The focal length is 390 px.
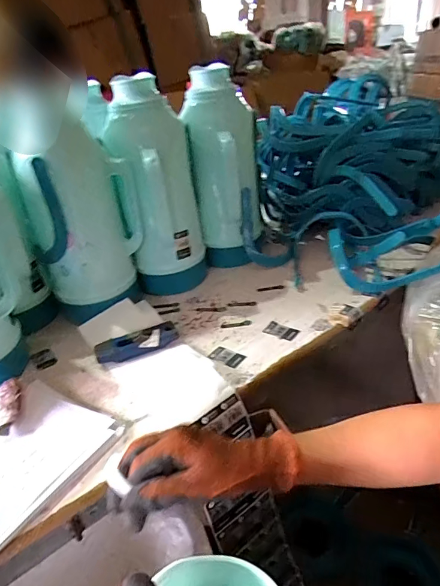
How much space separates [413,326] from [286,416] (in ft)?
2.93

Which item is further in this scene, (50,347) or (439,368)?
(50,347)

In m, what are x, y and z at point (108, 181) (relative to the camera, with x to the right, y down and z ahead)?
(-0.196, -0.196, 0.684)

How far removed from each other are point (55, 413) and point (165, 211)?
1.257 ft

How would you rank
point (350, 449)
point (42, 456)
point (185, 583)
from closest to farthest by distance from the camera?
point (185, 583), point (350, 449), point (42, 456)

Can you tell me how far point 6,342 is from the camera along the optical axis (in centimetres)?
59.8

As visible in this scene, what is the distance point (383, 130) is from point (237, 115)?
314mm

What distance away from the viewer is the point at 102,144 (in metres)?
0.70

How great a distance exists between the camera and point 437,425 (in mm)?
359

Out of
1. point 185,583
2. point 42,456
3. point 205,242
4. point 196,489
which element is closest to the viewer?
point 185,583

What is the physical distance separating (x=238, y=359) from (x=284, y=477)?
270mm

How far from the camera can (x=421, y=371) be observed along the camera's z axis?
0.64 m

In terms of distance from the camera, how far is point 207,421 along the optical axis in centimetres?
50.7

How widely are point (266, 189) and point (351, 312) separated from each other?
42.8 cm

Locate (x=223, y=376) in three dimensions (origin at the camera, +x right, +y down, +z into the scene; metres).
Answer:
(0.005, 0.120, 0.560)

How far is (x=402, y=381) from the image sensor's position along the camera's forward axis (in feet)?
4.55

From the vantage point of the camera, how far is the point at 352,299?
0.71 meters

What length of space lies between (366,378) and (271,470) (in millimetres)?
1178

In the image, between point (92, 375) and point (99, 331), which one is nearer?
point (92, 375)

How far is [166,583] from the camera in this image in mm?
226

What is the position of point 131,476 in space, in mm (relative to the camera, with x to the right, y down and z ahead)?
(-73, 152, 324)

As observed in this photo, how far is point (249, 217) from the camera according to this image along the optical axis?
83.9 cm
